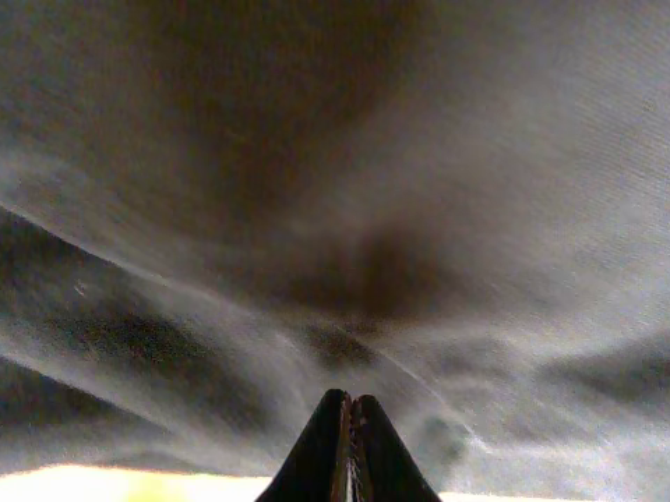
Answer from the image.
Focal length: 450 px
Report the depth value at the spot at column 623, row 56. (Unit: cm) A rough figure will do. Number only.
8
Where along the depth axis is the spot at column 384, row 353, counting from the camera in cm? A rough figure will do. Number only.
13
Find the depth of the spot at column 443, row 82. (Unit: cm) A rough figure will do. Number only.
8
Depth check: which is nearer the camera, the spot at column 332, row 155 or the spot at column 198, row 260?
spot at column 332, row 155
